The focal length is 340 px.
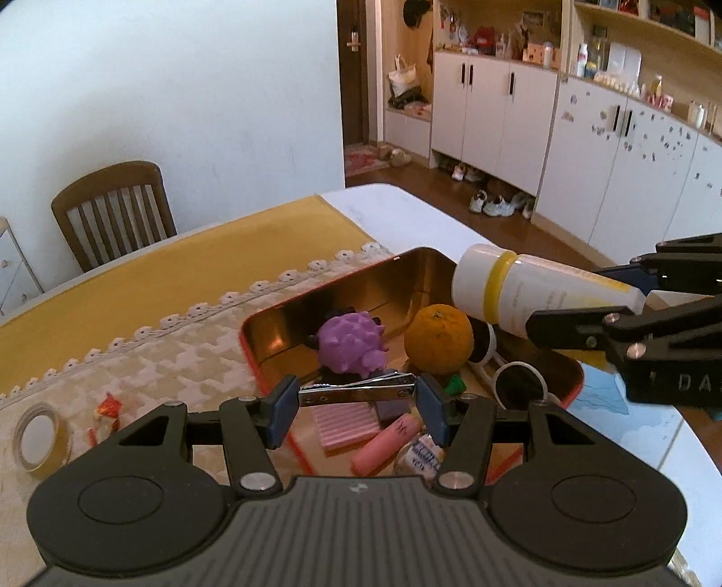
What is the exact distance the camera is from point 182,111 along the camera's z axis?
0.829 metres

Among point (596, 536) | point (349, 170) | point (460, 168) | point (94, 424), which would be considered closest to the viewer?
point (596, 536)

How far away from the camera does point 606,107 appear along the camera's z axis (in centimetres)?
111.3

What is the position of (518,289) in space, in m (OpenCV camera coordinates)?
(0.080, -0.006, 0.155)

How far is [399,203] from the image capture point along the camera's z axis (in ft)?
1.614

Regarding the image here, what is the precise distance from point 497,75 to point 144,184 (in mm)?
1946

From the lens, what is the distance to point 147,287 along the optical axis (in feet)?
1.173

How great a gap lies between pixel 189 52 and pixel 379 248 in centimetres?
92.3

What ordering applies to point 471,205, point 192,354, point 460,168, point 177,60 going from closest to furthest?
1. point 192,354
2. point 177,60
3. point 471,205
4. point 460,168

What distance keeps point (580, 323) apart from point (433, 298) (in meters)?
0.197

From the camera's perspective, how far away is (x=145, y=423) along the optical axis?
0.075 meters

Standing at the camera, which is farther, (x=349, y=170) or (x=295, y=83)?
(x=349, y=170)

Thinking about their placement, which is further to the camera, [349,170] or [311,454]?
[349,170]

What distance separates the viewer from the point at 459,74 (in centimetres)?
180.4

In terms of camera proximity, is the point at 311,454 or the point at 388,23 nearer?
the point at 311,454

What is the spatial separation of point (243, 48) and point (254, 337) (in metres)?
1.031

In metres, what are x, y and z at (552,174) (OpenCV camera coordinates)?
(1.113, -0.718, 1.598)

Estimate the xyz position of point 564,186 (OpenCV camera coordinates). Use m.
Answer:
(1.163, -0.642, 1.563)

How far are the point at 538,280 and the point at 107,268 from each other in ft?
1.692

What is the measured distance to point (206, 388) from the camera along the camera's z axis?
0.855ft

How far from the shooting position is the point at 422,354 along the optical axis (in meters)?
0.233

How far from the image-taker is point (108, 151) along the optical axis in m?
0.754

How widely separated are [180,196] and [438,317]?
106.4 centimetres
